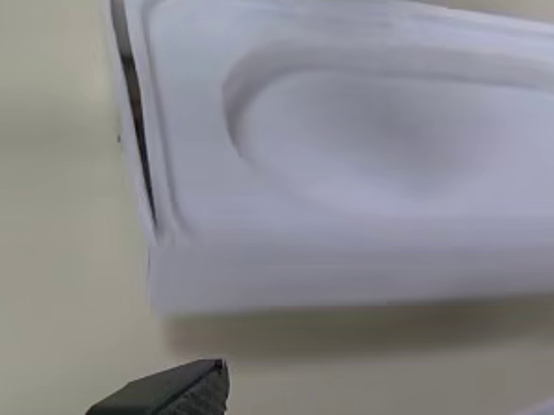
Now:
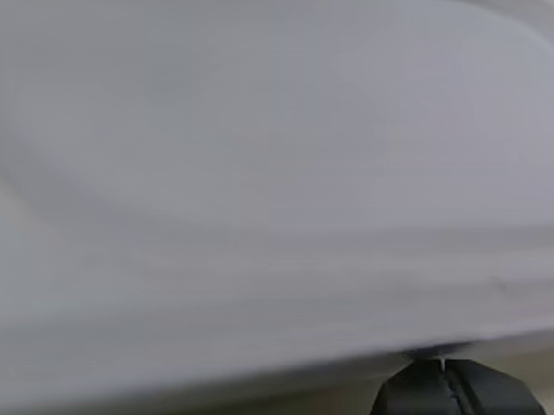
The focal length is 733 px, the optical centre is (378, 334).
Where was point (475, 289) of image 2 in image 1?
[494, 236]
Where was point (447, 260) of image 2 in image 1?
[474, 223]
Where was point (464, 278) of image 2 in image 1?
[486, 231]
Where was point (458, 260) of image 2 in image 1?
[482, 223]
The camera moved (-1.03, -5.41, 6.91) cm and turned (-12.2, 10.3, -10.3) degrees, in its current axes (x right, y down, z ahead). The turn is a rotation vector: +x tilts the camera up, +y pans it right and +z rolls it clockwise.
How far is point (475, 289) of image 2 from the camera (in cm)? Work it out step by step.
Match in image 1: (494, 236)
Lens distortion: small
With the camera's turn undone = (494, 236) rotated by (12.2, -10.3, 10.3) degrees = (395, 85)
Shift in y = 85 − 289 = -204 px
Pixels from centre = 85 − 334 = -249 px
Depth = (focal length × move down − pixels from centre × move ahead) ÷ shift = (733 × (-5.41) − (-249) × 6.91) ÷ (-204) = (-3965.53 − (-1720.59)) ÷ (-204) = -2244.94 ÷ (-204) = 11.0 cm
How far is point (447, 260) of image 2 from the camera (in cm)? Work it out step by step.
Match in image 1: (474, 223)
Lens distortion: small
With the camera's turn undone = (474, 223) rotated by (12.2, -10.3, 10.3) degrees = (377, 66)
Shift in y = 66 − 260 = -194 px
Pixels from centre = 66 − 334 = -268 px
Depth = (focal length × move down − pixels from centre × move ahead) ÷ shift = (733 × (-5.41) − (-268) × 6.91) ÷ (-194) = (-3965.53 − (-1851.88)) ÷ (-194) = -2113.65 ÷ (-194) = 10.9 cm
